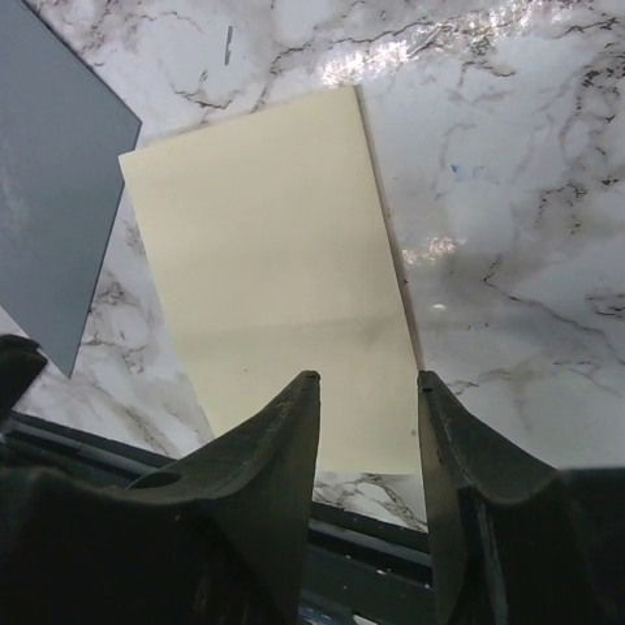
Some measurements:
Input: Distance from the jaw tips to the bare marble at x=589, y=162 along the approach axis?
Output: About 1.4 in
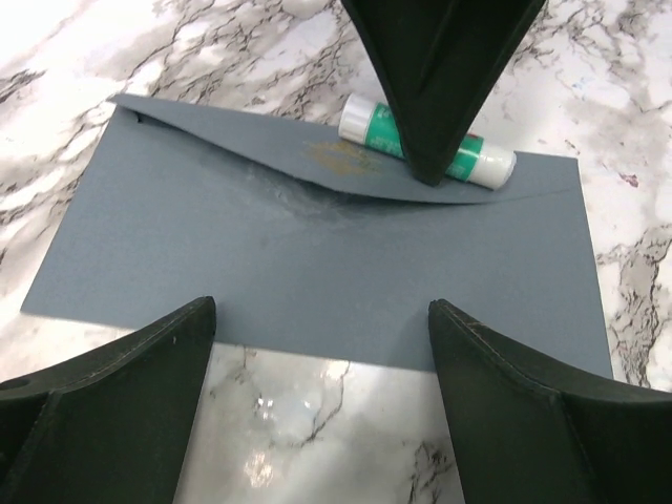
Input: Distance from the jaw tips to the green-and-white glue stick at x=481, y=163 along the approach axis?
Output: About 2.2 in
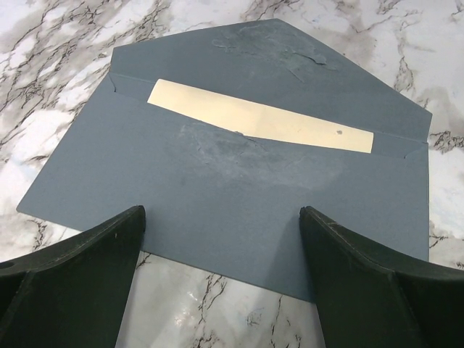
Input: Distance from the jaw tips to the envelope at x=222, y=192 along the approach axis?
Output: About 0.5 in
